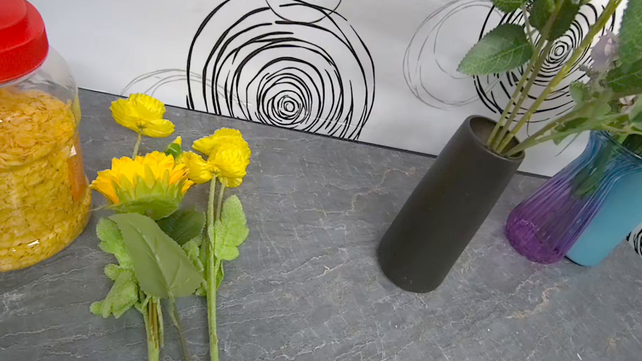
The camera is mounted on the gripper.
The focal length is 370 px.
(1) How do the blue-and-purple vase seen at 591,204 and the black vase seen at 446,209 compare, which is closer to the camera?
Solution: the black vase
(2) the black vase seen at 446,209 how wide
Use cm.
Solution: 7.9 centimeters
